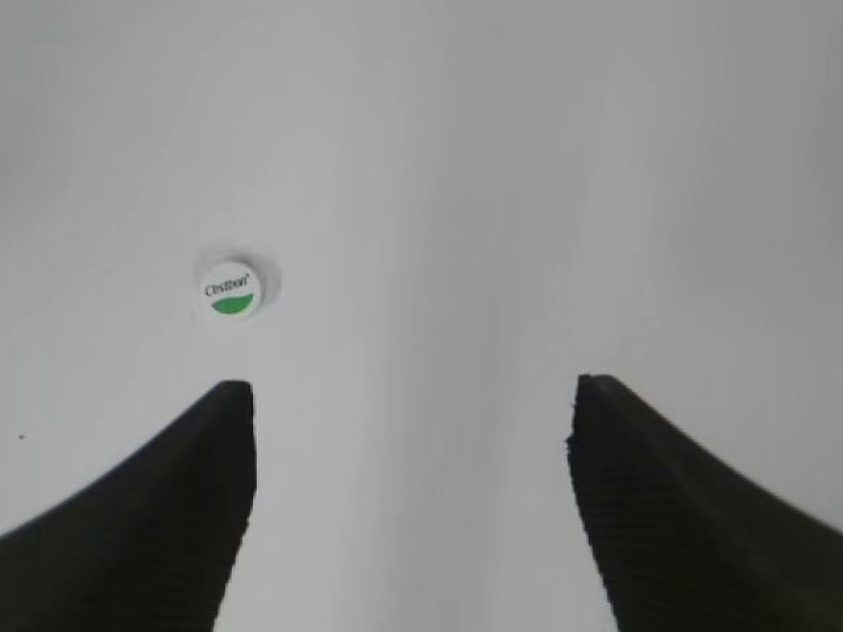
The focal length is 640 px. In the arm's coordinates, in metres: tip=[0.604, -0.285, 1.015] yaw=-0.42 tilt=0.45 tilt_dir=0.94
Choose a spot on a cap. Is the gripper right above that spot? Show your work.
Cap: at (232, 286)
Where the gripper would land: (369, 348)
Error right in the image ≈ -0.067 m
Error up in the image ≈ 0.032 m
Image right, in the arm's axes = (cos(yaw), sin(yaw)) = (cos(-0.42), sin(-0.42)) = (0.913, -0.408)
Image up, in the arm's axes = (-sin(yaw), cos(yaw)) = (0.408, 0.913)
Move = error right * image right + error up * image up = -0.067 * (0.913, -0.408) + 0.032 * (0.408, 0.913) = (-0.048, 0.057) m
Target = tip + move = (0.604, -0.285) + (-0.048, 0.057) = (0.556, -0.228) m
Distance to move = sqrt((-0.048)^2 + 0.057^2) = 0.075 m
Lined up (within 0.02 m)? 0.075 >= 0.02, so no
